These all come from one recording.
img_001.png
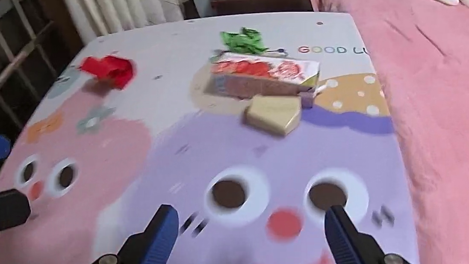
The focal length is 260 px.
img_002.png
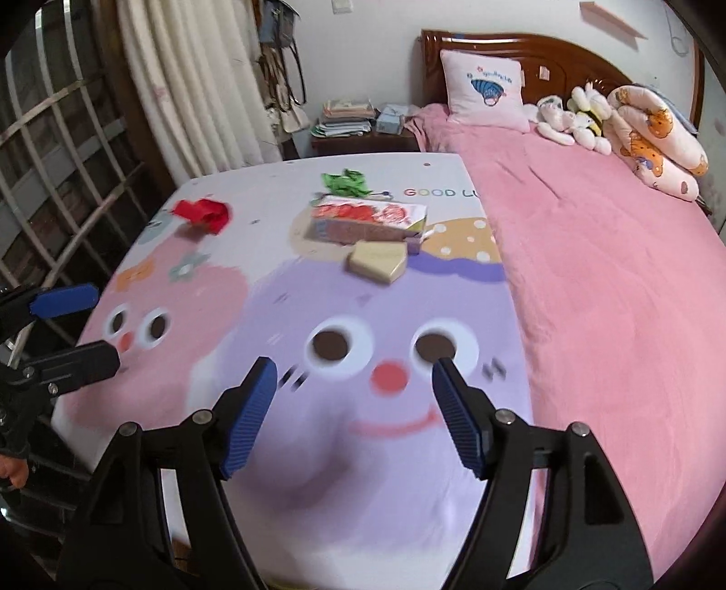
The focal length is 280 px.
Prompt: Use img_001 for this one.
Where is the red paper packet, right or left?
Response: left

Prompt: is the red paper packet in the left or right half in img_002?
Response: left

